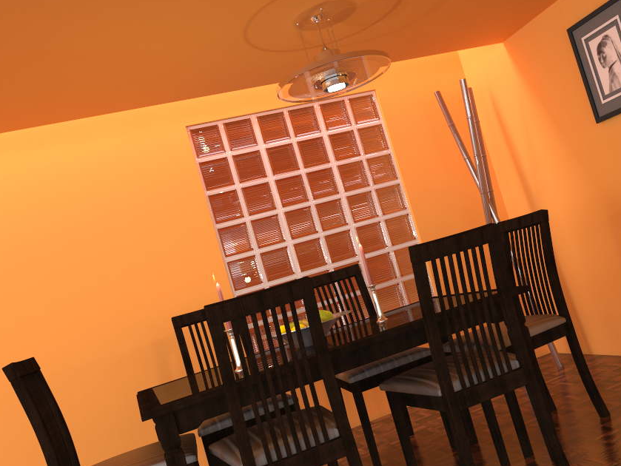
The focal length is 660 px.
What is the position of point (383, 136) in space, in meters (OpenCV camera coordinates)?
(0.41, -0.54, 3.67)

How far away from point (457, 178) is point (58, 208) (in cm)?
212

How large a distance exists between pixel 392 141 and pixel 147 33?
1.79 meters

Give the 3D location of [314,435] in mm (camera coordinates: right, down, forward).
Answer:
(10, 520, 1687)

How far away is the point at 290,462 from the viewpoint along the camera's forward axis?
5.43ft

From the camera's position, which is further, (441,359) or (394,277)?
(394,277)

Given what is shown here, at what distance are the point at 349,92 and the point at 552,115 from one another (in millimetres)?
1085

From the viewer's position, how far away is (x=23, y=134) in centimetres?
315

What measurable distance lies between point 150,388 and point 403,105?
2161mm

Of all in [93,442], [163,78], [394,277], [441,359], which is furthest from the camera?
[394,277]

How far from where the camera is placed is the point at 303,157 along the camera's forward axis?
352 centimetres

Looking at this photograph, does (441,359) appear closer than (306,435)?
No

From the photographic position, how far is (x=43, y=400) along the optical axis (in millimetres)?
2086

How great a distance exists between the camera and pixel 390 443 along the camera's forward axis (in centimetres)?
288

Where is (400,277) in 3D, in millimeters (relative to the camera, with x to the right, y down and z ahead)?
(493, 244, 3567)

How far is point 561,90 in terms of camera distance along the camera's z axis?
313cm

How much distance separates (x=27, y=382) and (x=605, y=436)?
1.88 meters

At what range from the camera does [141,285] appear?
3.19m

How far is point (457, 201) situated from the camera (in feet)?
12.2

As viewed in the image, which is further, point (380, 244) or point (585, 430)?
point (380, 244)

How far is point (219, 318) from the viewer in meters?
1.61

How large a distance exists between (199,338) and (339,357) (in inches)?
37.6

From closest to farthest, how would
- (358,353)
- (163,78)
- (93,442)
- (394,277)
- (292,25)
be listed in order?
(358,353) → (292,25) → (163,78) → (93,442) → (394,277)
